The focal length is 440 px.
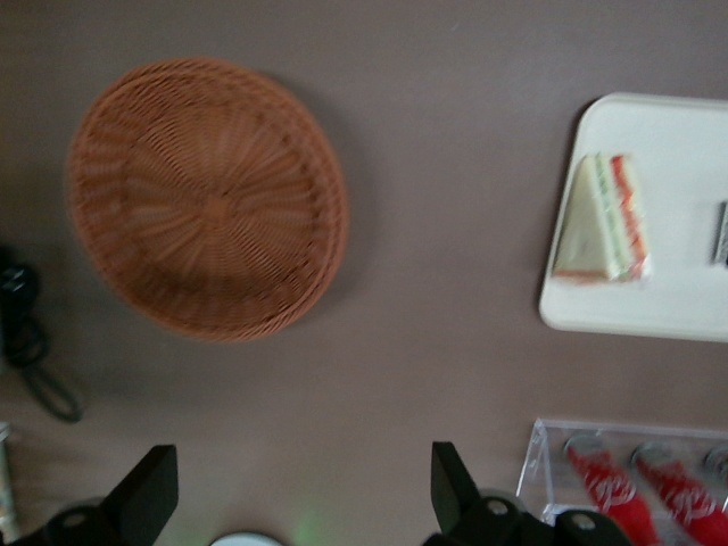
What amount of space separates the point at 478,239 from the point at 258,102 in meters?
0.279

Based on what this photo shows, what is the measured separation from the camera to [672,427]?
576mm

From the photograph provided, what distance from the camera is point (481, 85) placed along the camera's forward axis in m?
0.461

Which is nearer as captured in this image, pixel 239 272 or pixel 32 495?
pixel 239 272

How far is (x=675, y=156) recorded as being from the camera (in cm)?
47.5

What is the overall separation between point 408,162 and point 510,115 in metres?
0.117

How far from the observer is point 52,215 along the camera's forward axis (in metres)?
0.517

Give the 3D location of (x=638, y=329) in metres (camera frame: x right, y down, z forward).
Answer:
(0.331, 0.061, 0.534)

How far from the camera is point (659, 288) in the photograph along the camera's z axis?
0.519m

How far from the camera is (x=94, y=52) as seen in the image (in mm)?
461

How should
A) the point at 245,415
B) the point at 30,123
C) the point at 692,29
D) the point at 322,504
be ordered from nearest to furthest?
1. the point at 692,29
2. the point at 30,123
3. the point at 245,415
4. the point at 322,504

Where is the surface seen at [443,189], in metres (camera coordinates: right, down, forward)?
(0.085, -0.100, 0.494)

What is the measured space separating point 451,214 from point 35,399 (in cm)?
59.9

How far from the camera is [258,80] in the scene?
419 millimetres

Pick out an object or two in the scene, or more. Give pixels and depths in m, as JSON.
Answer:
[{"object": "tray", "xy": [670, 303], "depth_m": 0.524}]

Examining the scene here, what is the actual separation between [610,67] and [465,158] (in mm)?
169

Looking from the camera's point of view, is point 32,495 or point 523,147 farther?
point 32,495

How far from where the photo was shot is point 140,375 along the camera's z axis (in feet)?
1.895
